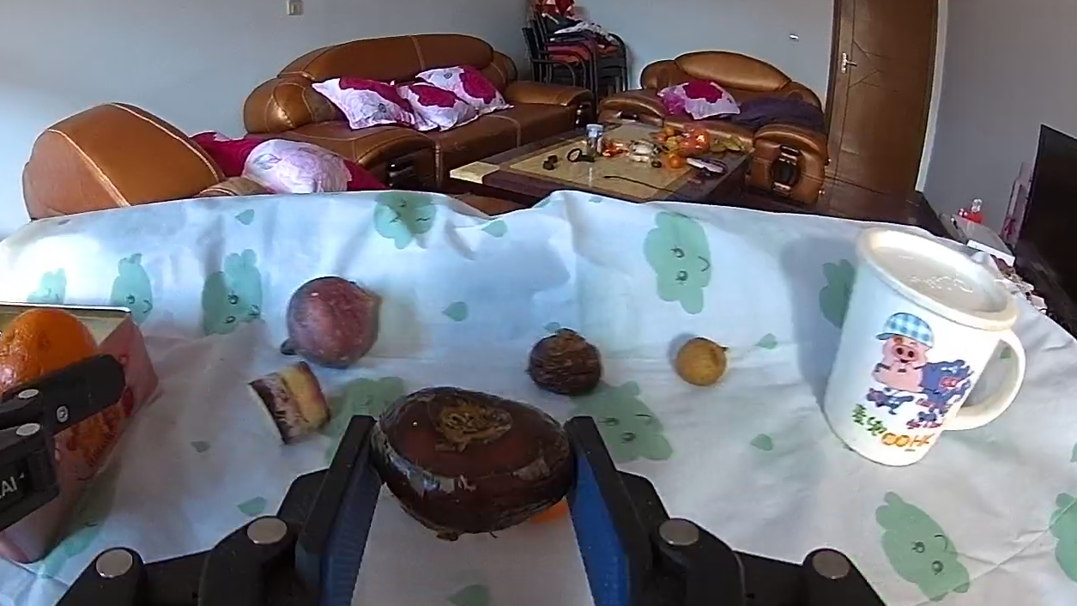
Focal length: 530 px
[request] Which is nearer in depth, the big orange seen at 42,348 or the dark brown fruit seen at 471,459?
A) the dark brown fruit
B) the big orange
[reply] A
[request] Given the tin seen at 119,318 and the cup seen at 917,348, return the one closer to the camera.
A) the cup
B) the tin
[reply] A
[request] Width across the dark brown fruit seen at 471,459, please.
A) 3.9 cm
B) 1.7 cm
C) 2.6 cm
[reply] A
